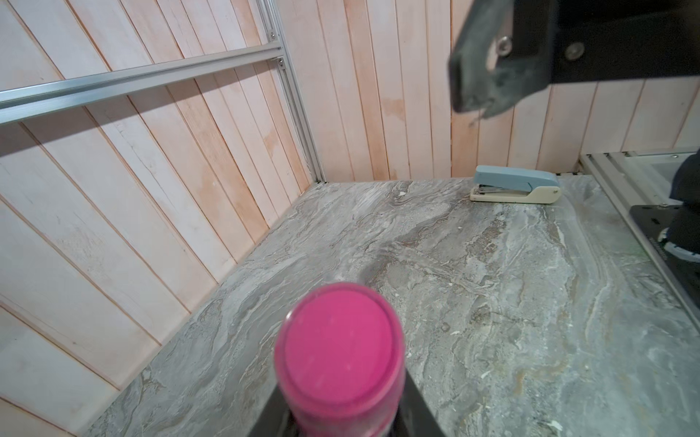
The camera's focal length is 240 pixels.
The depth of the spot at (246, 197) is 611 millimetres.
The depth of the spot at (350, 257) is 492 millimetres.
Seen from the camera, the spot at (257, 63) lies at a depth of 626 millimetres.
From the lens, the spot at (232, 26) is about 556 millimetres away.
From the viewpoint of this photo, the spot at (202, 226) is 518 millimetres away.
